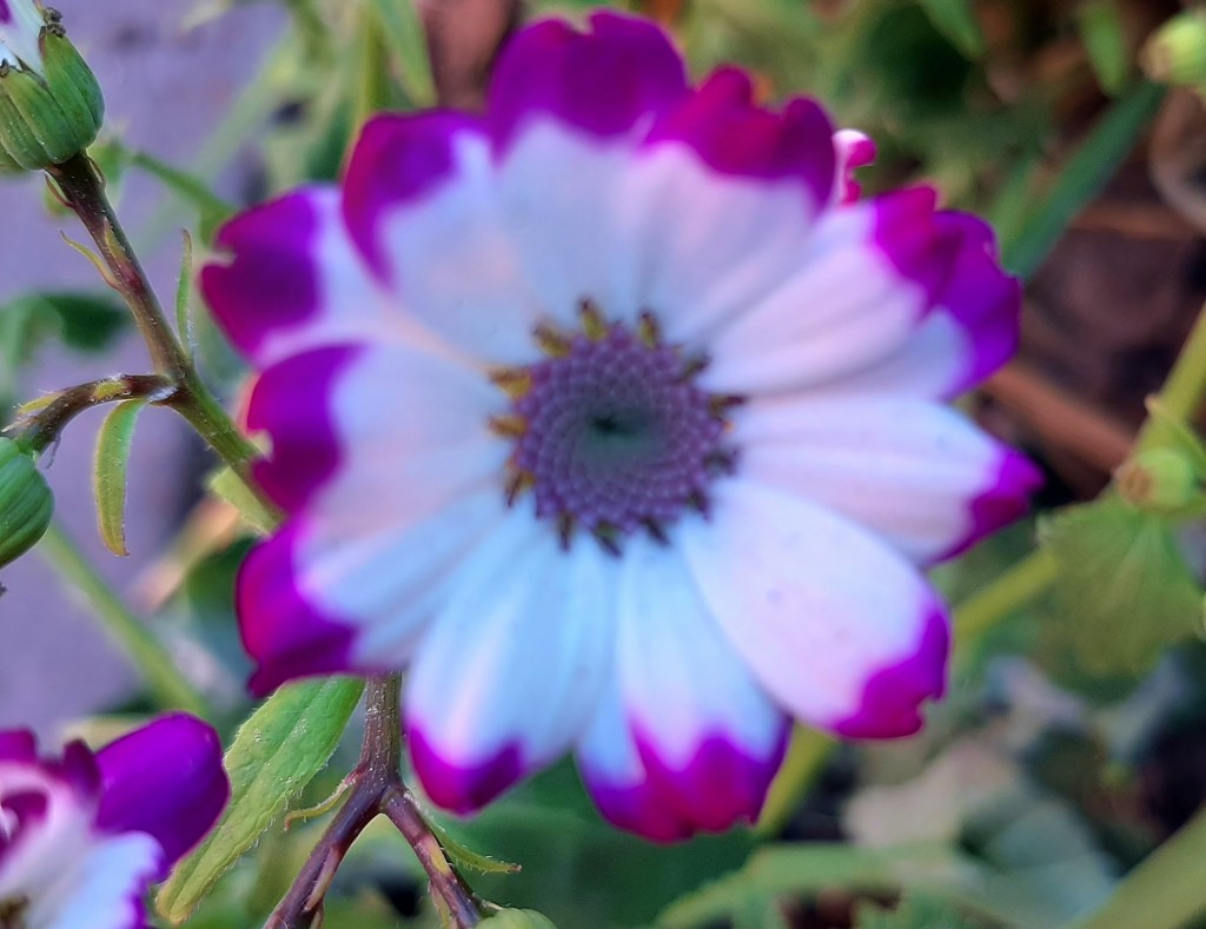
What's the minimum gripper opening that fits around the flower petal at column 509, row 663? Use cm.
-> 0.9 centimeters
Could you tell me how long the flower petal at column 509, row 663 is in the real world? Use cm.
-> 1.5 centimeters
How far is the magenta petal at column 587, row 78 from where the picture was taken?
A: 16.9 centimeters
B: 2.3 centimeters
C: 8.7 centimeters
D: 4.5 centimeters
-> C
